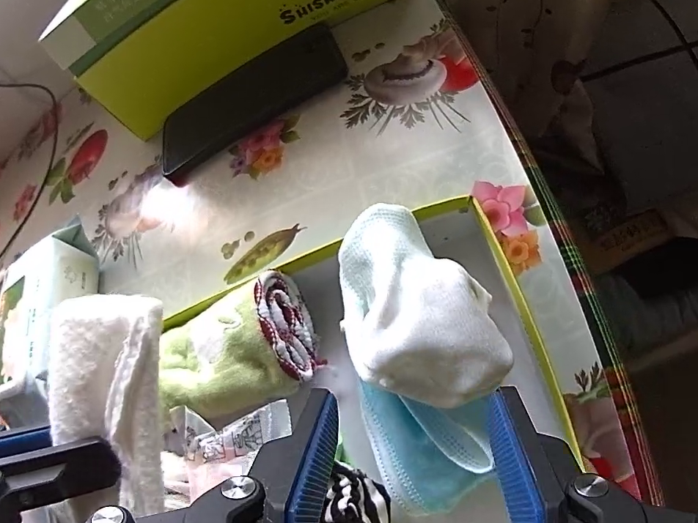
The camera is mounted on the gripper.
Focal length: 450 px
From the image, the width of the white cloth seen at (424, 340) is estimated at 0.056 metres.
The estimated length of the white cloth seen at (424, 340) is 0.089 metres.
